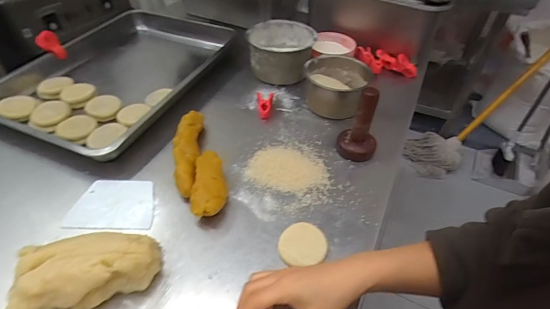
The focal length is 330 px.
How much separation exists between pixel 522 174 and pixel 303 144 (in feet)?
4.856

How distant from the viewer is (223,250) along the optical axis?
45.1cm

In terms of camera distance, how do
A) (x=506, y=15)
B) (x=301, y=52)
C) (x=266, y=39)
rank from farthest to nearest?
(x=506, y=15) > (x=266, y=39) > (x=301, y=52)

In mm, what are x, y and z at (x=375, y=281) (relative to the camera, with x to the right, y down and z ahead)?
(106, 134, 349)

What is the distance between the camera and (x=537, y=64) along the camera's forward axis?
62.22 inches

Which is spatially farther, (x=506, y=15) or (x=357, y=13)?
(x=506, y=15)

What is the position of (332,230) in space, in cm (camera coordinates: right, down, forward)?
(8.3, 11.0, 47.8)

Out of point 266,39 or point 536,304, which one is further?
point 266,39

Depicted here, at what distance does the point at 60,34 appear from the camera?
1.472 meters

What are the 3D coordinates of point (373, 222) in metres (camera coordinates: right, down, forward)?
(0.147, 0.100, 0.490)

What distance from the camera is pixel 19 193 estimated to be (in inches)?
20.15

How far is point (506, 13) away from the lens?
4.805 feet

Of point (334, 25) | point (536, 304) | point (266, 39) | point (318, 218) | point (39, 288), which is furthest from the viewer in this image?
point (334, 25)

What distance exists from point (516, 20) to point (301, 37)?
1.491 meters

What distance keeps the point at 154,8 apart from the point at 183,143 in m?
1.681

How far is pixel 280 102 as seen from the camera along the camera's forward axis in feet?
2.255

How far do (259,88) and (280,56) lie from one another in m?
0.085

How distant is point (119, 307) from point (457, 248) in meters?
0.394

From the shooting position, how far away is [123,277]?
0.383 metres

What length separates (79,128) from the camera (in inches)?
23.10

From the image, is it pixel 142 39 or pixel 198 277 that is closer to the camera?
pixel 198 277

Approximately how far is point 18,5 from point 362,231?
1.585 m

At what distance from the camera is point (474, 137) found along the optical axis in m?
1.712
